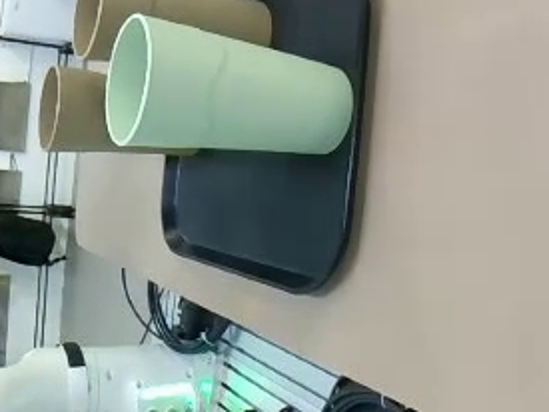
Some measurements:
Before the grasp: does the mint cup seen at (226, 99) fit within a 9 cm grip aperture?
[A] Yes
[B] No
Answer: A
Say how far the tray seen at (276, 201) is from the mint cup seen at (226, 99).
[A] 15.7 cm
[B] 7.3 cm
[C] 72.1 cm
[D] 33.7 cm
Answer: A
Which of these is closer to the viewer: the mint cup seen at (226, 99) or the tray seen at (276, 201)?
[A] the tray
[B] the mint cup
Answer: B
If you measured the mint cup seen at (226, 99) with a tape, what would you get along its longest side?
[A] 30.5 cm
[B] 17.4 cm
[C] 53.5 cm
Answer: B
